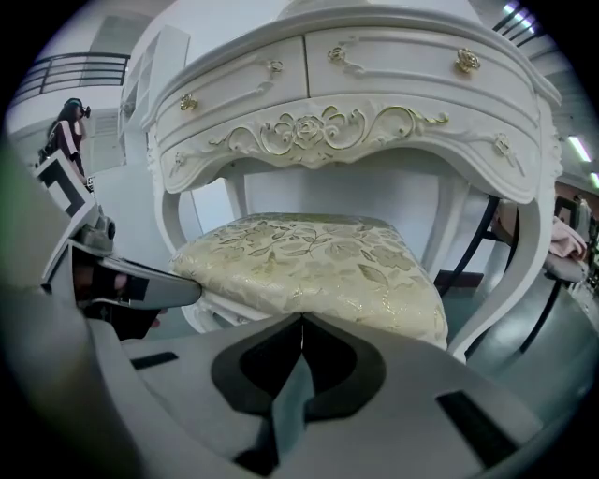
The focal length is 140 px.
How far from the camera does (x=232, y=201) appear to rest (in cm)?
63.5

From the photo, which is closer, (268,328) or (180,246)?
(268,328)

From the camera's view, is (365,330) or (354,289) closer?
(365,330)

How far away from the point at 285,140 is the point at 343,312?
0.657 feet

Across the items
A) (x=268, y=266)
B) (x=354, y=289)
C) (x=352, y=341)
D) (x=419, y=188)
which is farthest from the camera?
(x=419, y=188)

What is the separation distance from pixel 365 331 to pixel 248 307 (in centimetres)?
10.1

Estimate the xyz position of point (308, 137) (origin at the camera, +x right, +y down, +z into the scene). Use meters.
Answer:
(0.008, -0.127, 0.149)

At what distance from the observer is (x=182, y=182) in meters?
0.227

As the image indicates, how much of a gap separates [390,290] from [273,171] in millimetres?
662

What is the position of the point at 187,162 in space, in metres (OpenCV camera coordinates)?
(-0.215, -0.150, 0.204)

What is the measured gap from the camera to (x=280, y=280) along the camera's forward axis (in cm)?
11.8

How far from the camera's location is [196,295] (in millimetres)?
136

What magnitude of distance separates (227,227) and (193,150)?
0.162 m

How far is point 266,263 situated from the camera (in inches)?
5.23

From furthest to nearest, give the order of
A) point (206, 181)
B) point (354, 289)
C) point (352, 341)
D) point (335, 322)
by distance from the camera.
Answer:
point (206, 181) → point (354, 289) → point (335, 322) → point (352, 341)

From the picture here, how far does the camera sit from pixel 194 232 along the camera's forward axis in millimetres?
927

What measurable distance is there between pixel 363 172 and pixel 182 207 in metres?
1.123

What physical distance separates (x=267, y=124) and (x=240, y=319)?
23.9cm

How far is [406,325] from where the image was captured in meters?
0.085

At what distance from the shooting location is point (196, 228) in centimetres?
93.6

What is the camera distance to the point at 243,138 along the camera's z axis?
0.173 metres

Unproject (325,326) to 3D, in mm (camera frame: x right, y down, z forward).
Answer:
(14, 51, 78)

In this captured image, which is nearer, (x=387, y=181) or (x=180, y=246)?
(x=180, y=246)
